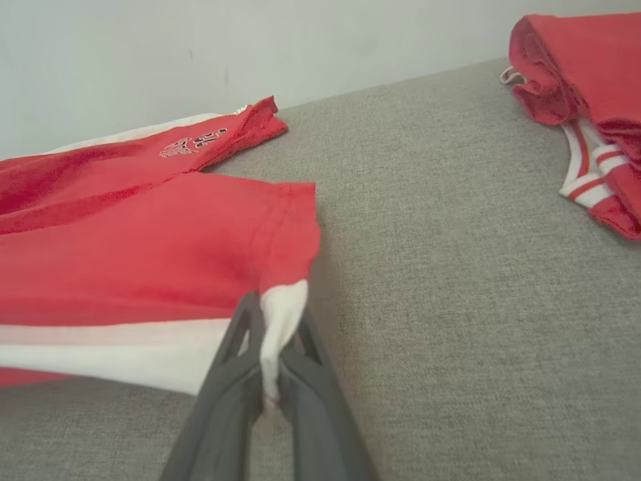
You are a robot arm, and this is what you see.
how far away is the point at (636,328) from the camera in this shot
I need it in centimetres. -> 14.1
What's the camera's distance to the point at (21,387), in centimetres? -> 16.5
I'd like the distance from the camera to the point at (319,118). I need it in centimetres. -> 33.1
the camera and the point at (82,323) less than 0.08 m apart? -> No.
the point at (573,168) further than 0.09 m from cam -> Yes.
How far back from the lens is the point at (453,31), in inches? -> 19.6
